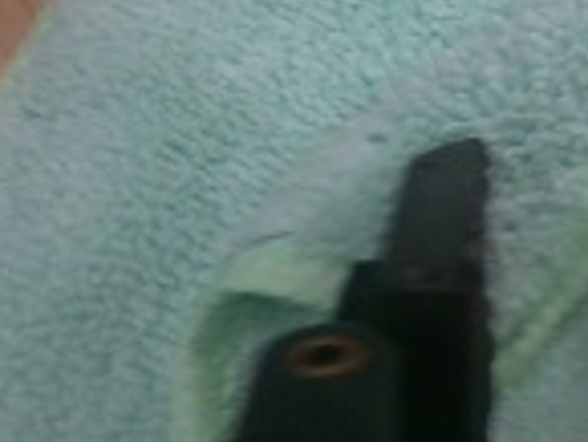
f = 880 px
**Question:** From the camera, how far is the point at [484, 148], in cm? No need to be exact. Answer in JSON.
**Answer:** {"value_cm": 10}

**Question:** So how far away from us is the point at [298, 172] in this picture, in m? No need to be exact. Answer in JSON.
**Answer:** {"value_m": 0.11}

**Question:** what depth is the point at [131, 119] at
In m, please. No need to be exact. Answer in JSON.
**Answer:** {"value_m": 0.14}

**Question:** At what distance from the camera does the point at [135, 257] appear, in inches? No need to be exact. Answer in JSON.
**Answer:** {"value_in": 5}

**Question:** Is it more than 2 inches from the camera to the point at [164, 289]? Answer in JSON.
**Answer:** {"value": true}

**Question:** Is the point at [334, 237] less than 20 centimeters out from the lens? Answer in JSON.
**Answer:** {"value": true}

